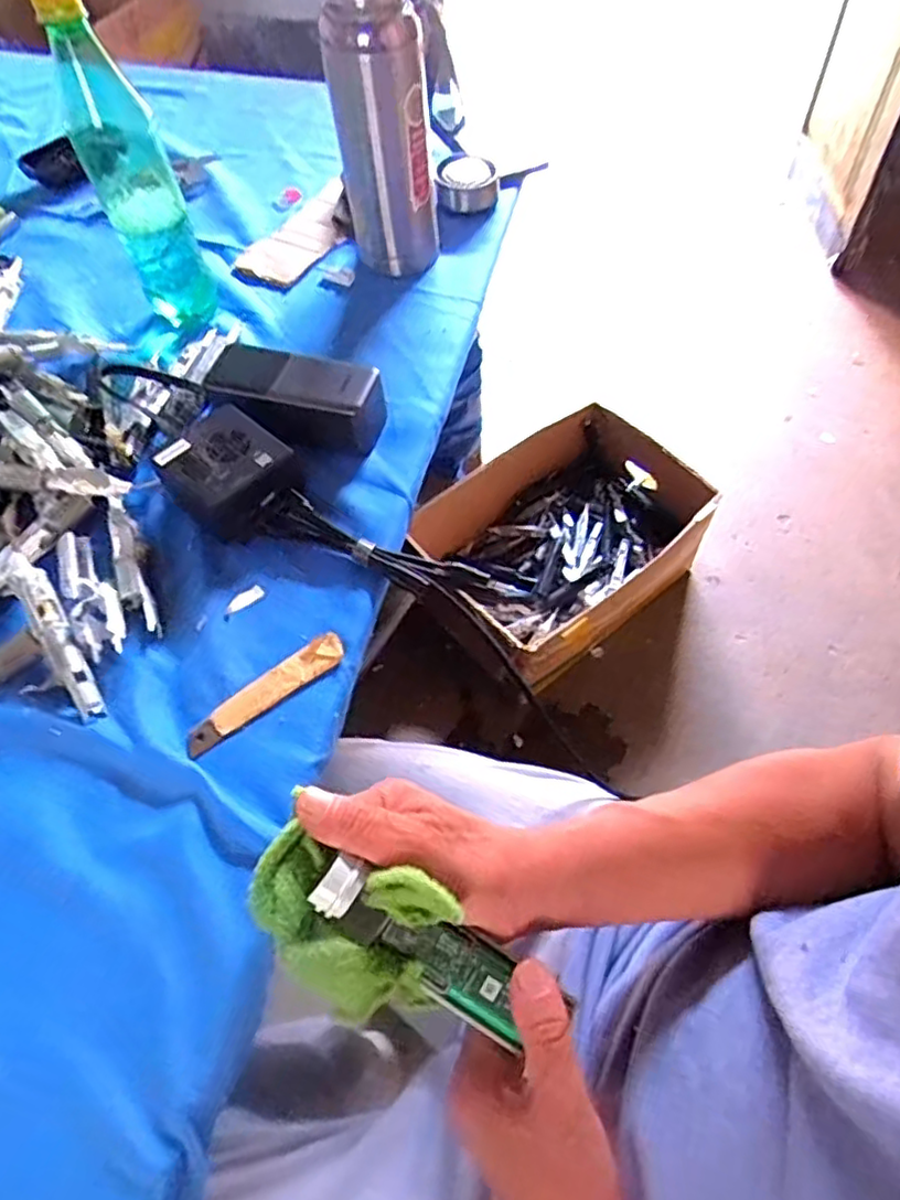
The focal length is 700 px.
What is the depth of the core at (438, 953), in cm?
32.5
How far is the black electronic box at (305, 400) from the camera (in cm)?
56.0
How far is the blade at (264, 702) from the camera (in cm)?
44.8
